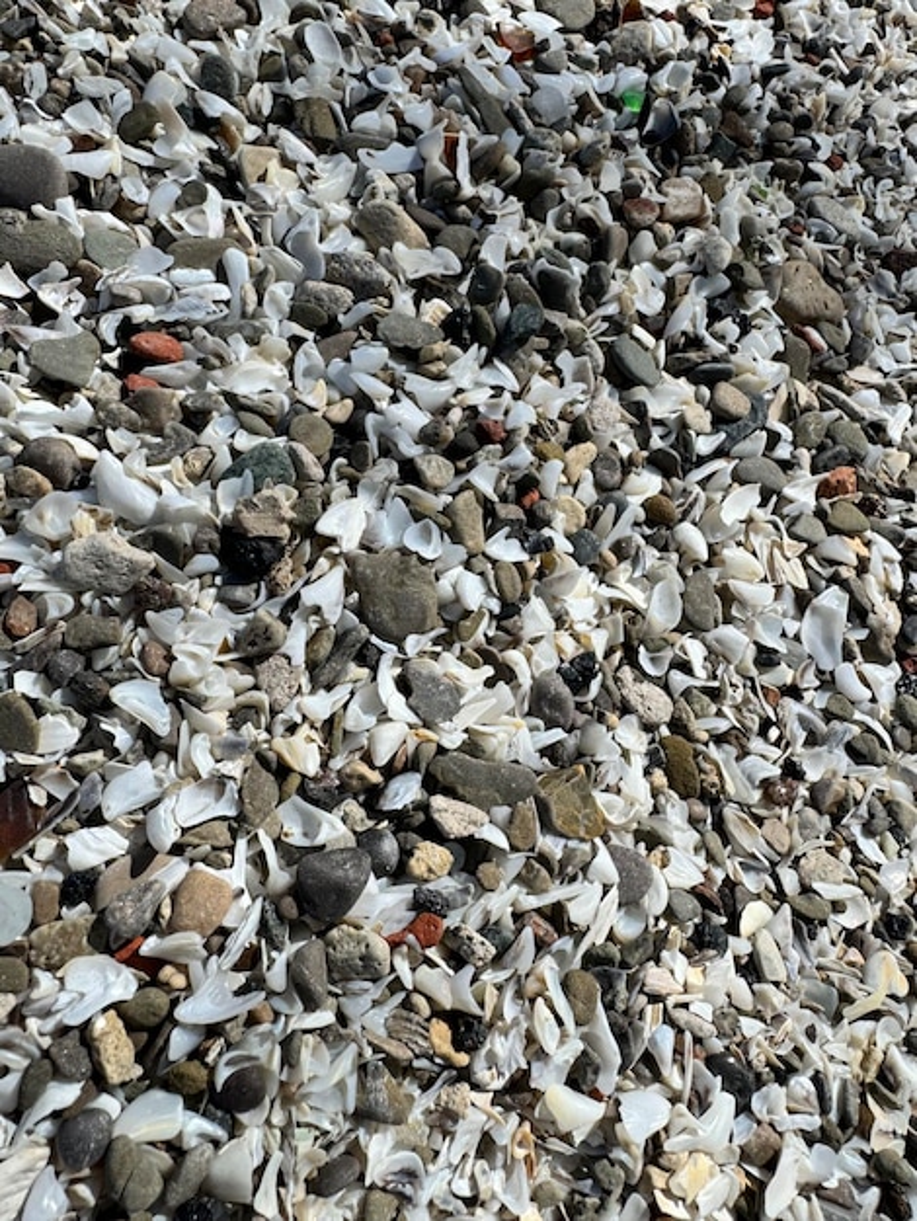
Q: depth of the pebble at (482, 781)
Measure in cm. Round it. Format: JSON
A: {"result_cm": 40}
Q: Given 23 centimeters, is the spot at pixel (738, 340) nearer the camera than that? Format: JSON
A: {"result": false}
Q: Which is farther from the spot the photo was taken from, the mottled gray rock at (397, 595) or the rounded stone at (131, 1175)? Format: JSON
A: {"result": "mottled gray rock"}
Q: How far would I have to move to get from the rounded stone at (131, 1175) to the dark stone at (332, 882) in a straight line? Measure in cm. Round it. Format: JSON
A: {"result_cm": 7}
Q: How far away from the viewer does the dark stone at (332, 882) sit? Measure in cm. Round it. Format: JSON
A: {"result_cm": 38}
Q: what depth is the spot at pixel (703, 194) at
Measure in cm. Round it. Format: JSON
A: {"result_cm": 51}
Q: 53 centimeters — is the spot at pixel (367, 498) closer than that to the camera? Format: JSON
A: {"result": true}
